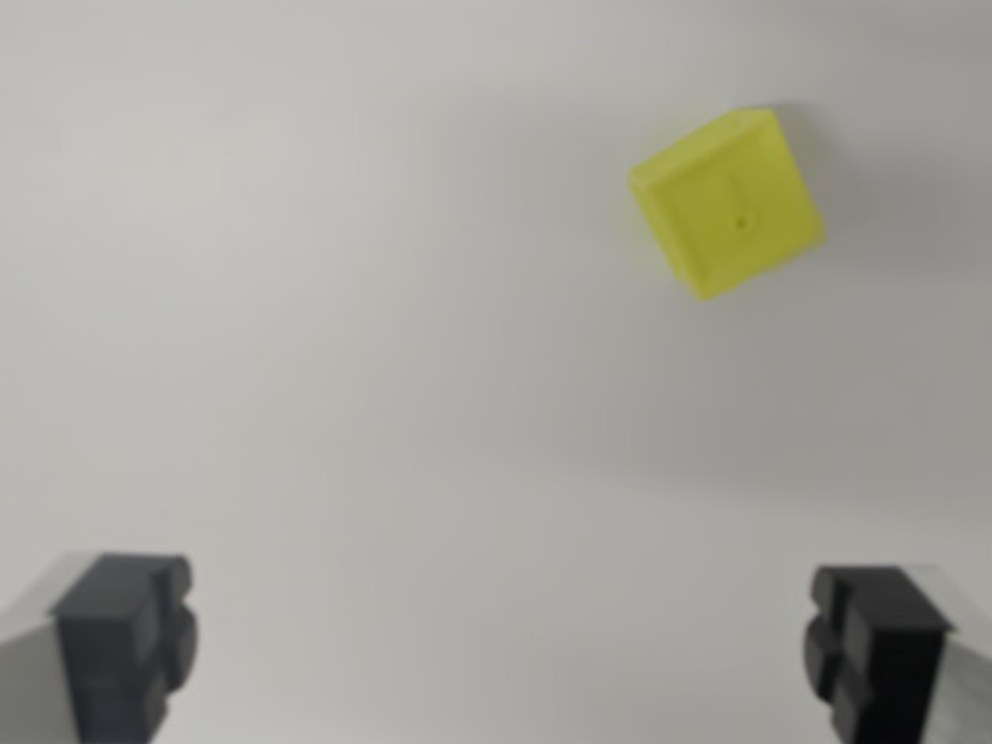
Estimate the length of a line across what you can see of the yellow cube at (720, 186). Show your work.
True size ≈ 6.6 cm
Edge pixels: (693, 133), (763, 270)
Apparent size = √((763 − 693)² + (270 − 133)²) = 154 px
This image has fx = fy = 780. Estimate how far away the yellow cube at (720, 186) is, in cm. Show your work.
Depth = focal length × true size / apparent size = 780 × 6.6 / 154 = 33.4 cm
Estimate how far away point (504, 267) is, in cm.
36.8
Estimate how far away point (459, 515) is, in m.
0.406
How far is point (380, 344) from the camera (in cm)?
37.8
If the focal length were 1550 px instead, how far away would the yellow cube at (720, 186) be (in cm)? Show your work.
Depth = focal length × true size / apparent size = 1550 × 6.6 / 154 = 66.4 cm
